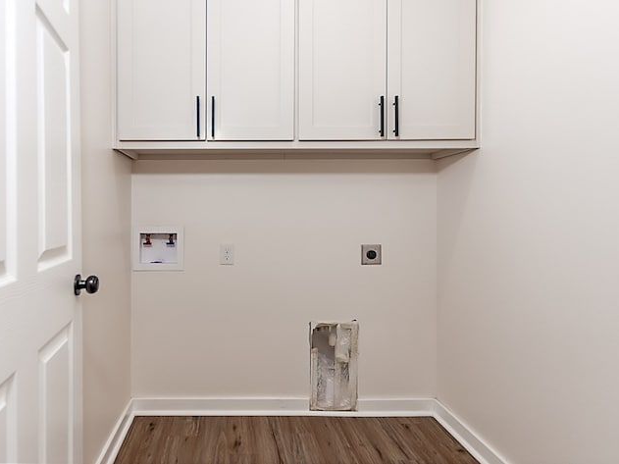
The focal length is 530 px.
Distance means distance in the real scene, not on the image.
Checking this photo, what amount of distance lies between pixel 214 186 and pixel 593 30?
5.79 feet

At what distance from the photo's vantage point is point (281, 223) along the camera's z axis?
2.69 m

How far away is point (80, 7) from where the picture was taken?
1.75 m

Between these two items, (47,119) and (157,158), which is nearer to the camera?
(47,119)

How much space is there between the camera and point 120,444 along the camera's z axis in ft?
7.64

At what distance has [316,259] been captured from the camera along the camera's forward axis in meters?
2.71

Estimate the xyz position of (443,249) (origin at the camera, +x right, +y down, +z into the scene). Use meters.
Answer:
(0.67, 0.09, 2.65)

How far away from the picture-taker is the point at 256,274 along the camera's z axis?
270 centimetres

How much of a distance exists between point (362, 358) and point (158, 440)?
3.45ft

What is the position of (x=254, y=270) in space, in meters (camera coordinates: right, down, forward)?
(-0.28, 0.19, 2.69)

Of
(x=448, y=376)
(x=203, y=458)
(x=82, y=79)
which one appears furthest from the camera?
(x=448, y=376)

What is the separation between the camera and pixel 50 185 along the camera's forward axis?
128 cm

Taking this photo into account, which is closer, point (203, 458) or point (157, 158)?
point (203, 458)

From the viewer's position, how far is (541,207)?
1.79 m

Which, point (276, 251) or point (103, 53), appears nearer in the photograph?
point (103, 53)

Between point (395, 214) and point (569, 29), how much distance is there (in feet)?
4.15

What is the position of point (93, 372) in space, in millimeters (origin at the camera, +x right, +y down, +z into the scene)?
(-791, 514, 1953)

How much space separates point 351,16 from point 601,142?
1.21 metres

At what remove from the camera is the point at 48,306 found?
1247 millimetres

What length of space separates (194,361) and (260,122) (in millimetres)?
1260

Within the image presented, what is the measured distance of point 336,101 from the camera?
2289 mm

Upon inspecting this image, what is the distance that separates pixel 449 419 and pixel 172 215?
1685 mm

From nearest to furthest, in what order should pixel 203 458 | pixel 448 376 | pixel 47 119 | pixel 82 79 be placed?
pixel 47 119
pixel 82 79
pixel 203 458
pixel 448 376
